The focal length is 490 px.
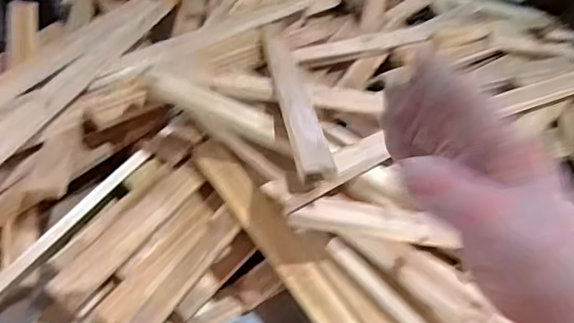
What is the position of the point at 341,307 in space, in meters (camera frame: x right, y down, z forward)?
(0.065, 0.175, 0.584)

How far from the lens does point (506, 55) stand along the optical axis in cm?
112.7

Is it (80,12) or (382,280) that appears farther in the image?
(80,12)

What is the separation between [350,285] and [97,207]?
35.5 centimetres

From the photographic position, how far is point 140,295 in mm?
572

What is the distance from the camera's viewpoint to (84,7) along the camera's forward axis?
1037 mm

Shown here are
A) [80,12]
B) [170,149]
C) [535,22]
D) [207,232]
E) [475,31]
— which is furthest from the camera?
[535,22]

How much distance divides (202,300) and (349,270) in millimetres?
191

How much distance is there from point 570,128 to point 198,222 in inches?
30.62

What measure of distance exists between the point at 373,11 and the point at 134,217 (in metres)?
0.778

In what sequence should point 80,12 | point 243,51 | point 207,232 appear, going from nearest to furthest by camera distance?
point 207,232
point 243,51
point 80,12

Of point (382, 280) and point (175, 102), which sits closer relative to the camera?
point (382, 280)

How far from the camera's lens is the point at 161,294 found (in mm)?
573

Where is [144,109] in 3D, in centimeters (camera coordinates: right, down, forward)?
(-21.2, -7.8, 72.8)

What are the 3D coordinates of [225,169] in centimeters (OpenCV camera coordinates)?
(-8.5, 1.2, 67.7)

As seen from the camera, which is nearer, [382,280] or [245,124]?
[382,280]

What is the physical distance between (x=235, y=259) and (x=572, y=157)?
67.3 cm

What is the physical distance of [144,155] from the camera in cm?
71.7

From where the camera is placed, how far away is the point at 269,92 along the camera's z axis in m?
0.725

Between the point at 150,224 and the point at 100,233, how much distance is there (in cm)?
6.3

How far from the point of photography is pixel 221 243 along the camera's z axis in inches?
25.17

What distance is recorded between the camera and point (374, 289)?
578 millimetres

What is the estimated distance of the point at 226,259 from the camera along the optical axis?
0.657m
